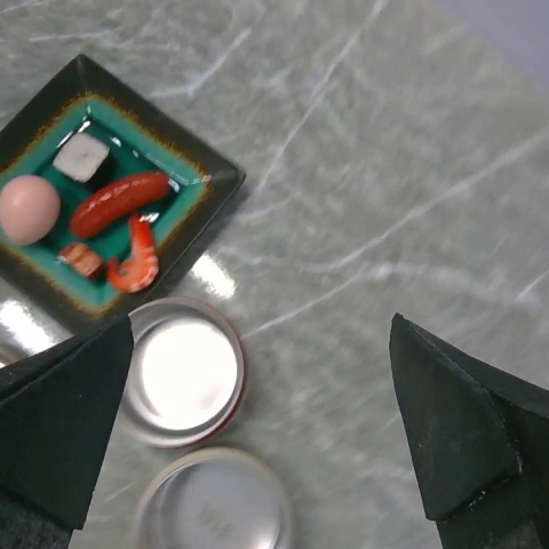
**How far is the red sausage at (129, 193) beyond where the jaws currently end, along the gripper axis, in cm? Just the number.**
22.0

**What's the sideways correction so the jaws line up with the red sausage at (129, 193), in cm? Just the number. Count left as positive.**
12.2

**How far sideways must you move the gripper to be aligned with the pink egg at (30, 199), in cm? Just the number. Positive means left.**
20.0

